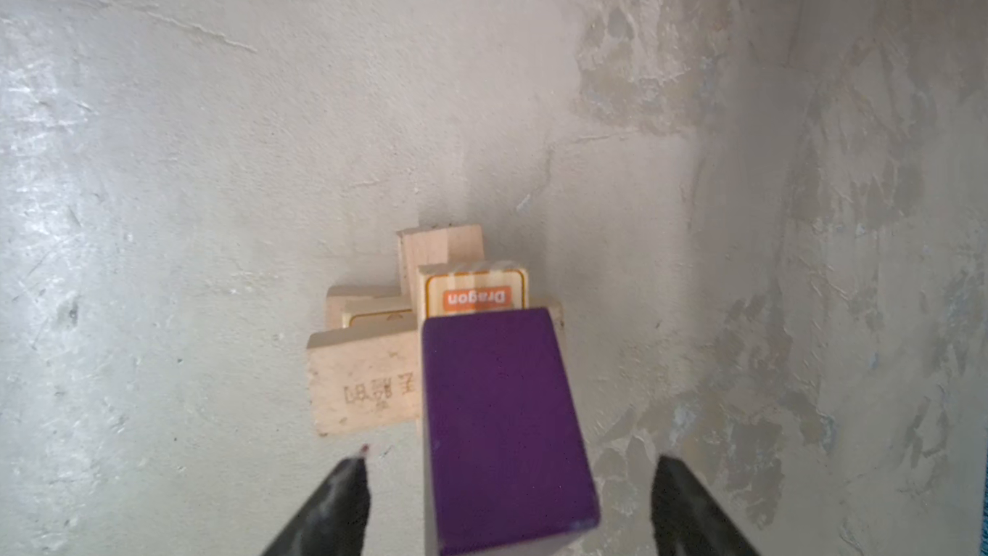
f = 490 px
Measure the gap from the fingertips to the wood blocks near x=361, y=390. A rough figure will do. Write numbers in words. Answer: Six centimetres.
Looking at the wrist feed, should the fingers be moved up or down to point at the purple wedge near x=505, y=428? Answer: Up.
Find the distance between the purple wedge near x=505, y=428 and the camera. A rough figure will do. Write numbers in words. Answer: Nine centimetres.
